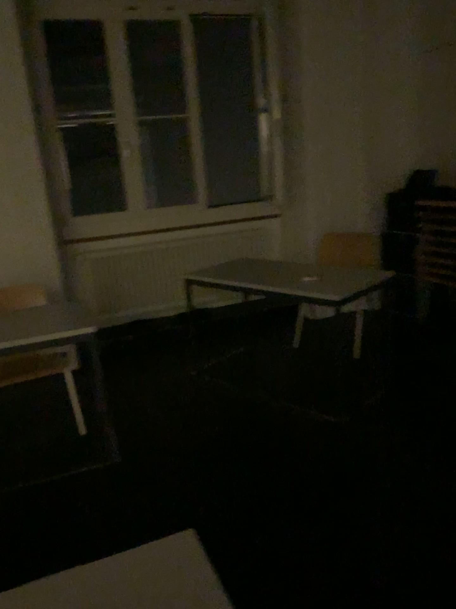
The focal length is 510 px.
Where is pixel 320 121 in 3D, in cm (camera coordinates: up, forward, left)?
(147, 423, -78)

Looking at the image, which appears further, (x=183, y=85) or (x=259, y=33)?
(x=183, y=85)

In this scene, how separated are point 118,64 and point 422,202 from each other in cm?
256

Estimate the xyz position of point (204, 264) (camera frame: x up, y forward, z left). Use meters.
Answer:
(0.30, 4.46, 0.20)

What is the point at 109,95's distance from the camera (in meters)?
4.03

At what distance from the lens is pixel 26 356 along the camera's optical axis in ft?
8.48

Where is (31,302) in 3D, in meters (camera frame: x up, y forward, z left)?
(-0.02, 2.94, 1.13)

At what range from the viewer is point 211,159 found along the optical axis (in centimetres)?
445

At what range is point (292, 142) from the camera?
4.29m

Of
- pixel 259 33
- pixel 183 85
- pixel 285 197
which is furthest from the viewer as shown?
pixel 285 197

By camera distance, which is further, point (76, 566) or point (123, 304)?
point (123, 304)

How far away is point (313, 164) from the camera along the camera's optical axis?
14.1ft

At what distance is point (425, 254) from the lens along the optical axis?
375 centimetres

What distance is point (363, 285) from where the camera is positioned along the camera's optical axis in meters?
2.91

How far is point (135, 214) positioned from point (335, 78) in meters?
2.00

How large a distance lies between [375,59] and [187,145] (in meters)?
1.73

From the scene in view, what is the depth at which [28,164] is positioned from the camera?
11.5 ft

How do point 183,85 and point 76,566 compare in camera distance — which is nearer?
point 76,566

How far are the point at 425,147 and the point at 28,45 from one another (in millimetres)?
3235

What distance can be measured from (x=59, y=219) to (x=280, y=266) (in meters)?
1.85

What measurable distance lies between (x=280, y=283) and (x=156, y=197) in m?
1.85

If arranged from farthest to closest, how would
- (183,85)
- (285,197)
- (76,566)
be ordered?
1. (285,197)
2. (183,85)
3. (76,566)

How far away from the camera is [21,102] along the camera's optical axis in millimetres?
3406
